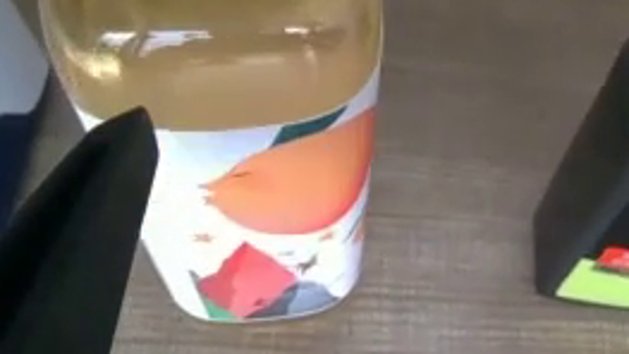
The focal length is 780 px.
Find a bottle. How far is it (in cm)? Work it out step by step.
Pixel: (211, 13)
Opposite edges: (45, 35), (382, 25)
Size in pixels = √((382 - 45)² + (35 - 25)²) = 337 px
Real size ≈ 5.8 cm
Distance = focal length × real size / size in pixels = 780 × 5.8 / 337 = 13.4 cm
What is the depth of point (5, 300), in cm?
8.2
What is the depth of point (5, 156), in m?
0.240
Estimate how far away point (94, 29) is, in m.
0.125
